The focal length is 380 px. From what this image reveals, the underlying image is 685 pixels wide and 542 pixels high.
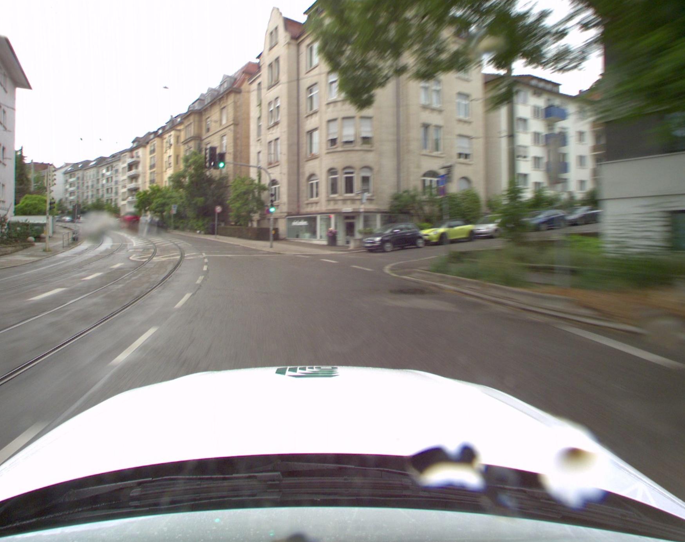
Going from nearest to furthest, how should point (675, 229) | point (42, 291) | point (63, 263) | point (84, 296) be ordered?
point (675, 229)
point (84, 296)
point (42, 291)
point (63, 263)

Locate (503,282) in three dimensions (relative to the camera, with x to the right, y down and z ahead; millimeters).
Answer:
(3438, 203, 8790)

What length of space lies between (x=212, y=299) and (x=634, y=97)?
8320mm

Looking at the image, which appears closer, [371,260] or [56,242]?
[371,260]

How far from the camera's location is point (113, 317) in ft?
21.3

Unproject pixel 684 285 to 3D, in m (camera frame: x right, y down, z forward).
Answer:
(4.68, 0.15, 5.90)

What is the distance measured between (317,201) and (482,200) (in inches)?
610

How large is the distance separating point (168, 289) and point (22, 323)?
3376mm

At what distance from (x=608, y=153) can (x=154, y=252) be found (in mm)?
21526

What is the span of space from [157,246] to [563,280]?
24739 mm

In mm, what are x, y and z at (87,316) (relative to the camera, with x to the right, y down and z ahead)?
(-4590, 809, 6514)

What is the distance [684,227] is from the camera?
6.24 meters

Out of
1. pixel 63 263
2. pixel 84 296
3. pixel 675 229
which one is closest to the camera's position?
pixel 675 229

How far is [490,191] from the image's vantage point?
3855 centimetres

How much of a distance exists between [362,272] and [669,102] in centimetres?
850

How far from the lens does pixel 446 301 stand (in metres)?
7.95

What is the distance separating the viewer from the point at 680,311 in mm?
5692

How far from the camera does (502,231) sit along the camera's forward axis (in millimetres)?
16543

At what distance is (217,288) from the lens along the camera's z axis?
953 centimetres

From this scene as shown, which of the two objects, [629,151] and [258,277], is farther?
[629,151]

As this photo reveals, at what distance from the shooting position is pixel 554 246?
48.6 ft

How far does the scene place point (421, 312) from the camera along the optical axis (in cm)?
685

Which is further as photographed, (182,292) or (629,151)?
(629,151)
